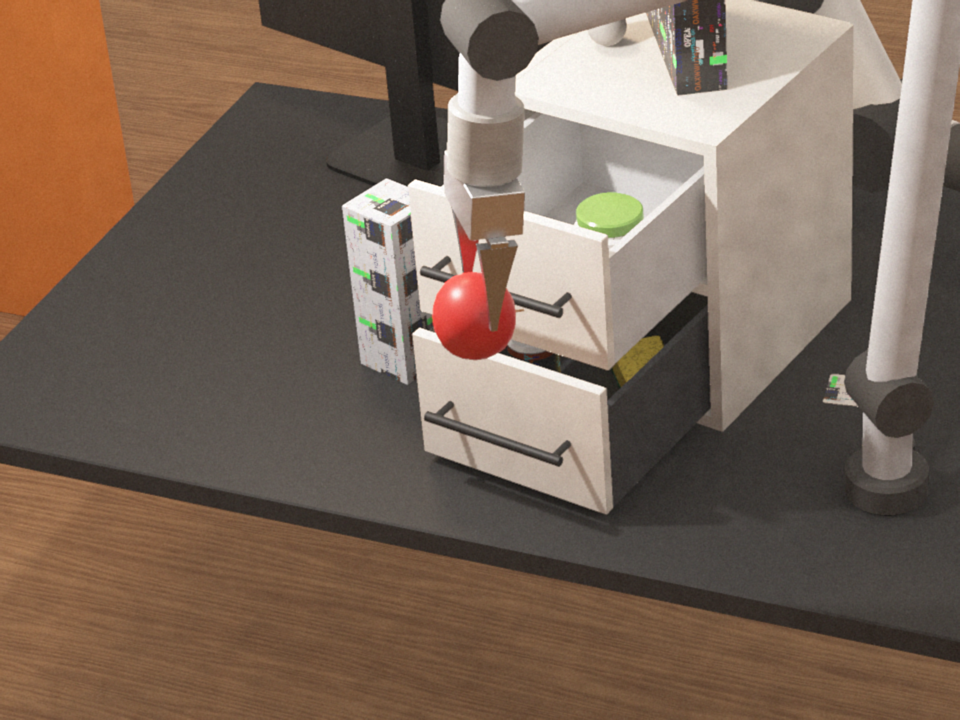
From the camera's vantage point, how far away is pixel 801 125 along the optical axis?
8.861 feet

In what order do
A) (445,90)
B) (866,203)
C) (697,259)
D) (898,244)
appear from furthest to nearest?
(445,90), (866,203), (697,259), (898,244)

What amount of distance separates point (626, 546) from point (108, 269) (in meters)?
0.839

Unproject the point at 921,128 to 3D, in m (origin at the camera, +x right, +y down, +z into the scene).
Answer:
(0.407, -0.214, 2.383)

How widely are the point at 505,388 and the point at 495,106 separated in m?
0.466

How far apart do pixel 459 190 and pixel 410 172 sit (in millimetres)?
969

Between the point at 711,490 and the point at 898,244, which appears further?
the point at 711,490

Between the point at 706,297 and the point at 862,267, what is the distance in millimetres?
282

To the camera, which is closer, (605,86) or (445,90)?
(605,86)

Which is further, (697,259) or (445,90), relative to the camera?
(445,90)

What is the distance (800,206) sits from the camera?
9.034 ft

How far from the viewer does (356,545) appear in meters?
3.763

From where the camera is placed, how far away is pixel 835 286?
288.9cm

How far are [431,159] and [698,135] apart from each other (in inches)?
28.08

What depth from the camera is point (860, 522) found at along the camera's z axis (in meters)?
2.599

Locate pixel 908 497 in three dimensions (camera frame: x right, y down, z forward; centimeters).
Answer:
(43.0, 13.8, 259.1)

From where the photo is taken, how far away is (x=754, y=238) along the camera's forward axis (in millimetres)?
2680

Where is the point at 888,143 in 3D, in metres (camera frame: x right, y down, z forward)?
(0.452, -0.240, 2.861)

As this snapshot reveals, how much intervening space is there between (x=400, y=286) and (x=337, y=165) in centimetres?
50.3

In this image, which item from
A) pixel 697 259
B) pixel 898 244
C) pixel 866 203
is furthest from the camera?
pixel 866 203

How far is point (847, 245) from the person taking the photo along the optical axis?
2886 mm

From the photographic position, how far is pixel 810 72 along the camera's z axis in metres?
2.684

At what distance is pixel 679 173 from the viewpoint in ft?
9.015
